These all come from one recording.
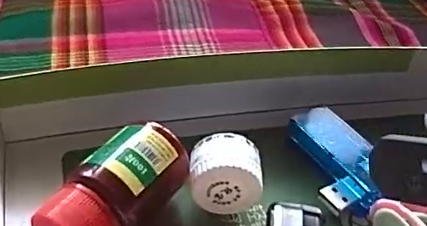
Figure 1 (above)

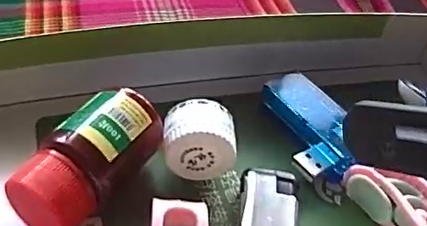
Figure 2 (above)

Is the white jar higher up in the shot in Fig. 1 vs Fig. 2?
No.
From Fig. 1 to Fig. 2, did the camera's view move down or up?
Down.
